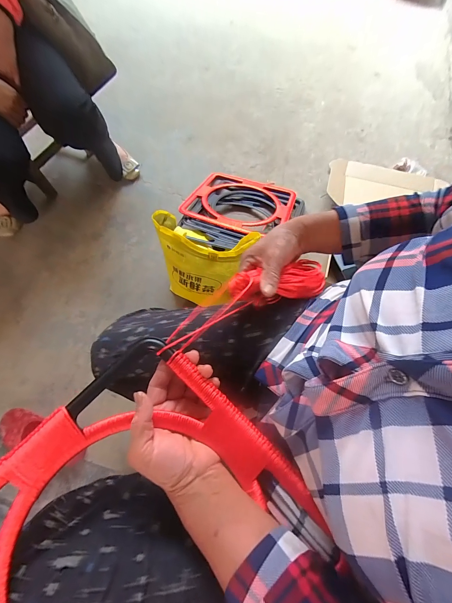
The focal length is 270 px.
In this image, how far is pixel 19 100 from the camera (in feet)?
2.214

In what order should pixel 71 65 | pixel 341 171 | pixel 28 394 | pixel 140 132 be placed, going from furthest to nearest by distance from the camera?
pixel 140 132 > pixel 341 171 > pixel 71 65 > pixel 28 394

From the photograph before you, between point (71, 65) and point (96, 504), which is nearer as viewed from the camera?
point (96, 504)

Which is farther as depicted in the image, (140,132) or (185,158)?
(140,132)

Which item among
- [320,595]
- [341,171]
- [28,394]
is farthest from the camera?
[341,171]

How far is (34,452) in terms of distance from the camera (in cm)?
27.7

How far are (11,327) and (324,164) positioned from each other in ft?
3.892

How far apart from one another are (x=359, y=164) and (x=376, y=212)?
2.648 feet

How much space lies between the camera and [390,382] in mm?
206

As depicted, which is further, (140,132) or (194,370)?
(140,132)

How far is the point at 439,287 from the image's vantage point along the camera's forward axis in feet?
0.696

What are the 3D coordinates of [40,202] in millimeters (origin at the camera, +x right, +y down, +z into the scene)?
(-669, -359, 967)

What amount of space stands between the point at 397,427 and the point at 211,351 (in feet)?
0.790

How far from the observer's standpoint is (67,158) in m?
1.059

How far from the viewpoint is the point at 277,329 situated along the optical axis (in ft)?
1.216

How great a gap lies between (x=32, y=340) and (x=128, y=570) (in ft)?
2.312

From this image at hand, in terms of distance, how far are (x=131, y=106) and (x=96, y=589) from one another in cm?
151.5

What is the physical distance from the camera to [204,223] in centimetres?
80.7

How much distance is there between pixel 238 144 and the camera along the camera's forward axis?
1.073 metres

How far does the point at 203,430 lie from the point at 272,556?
12.3cm

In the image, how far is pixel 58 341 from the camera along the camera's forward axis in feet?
2.541

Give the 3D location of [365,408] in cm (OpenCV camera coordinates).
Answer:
(11.1, 8.5, 21.3)

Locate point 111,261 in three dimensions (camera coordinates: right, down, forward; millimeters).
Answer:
(-373, -130, 874)
